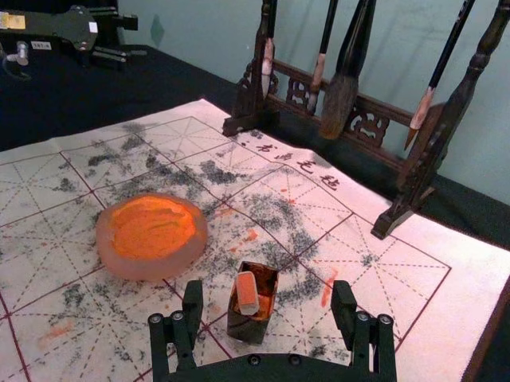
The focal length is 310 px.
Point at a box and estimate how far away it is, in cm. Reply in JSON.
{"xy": [253, 328], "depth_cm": 19.5}
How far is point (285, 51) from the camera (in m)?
0.524
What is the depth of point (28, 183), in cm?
33.2
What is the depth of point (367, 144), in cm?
33.6
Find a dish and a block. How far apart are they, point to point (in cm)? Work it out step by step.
Dish: pixel (144, 268), depth ≈ 24.3 cm
Block: pixel (248, 297), depth ≈ 17.3 cm
Offset in the image plane ≈ 8.2 cm
Depth offset = 24.3 − 17.3 = 7.0 cm
Distance = √(offset in the image plane² + depth offset²) = √(8.2² + 7.0²) = 10.8 cm
